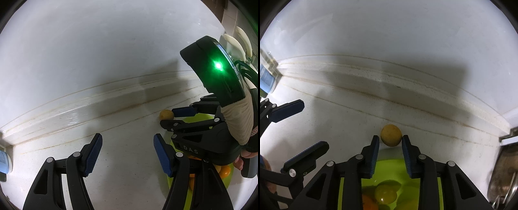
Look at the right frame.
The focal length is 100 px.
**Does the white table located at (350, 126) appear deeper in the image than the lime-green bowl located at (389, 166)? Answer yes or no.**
yes

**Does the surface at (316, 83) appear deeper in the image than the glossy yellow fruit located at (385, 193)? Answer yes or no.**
yes

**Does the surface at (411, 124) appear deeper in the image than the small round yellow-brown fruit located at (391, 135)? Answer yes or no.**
yes

